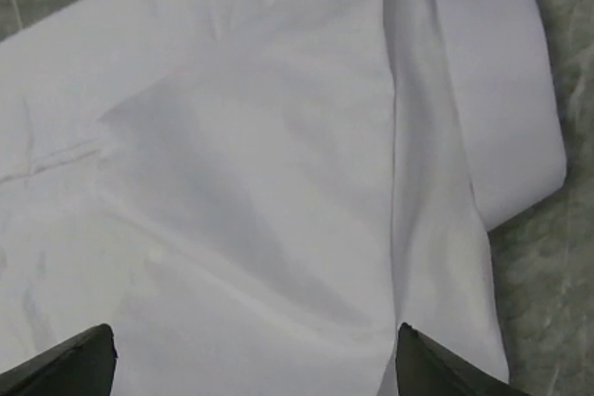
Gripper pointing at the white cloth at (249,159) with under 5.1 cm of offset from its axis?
Nope
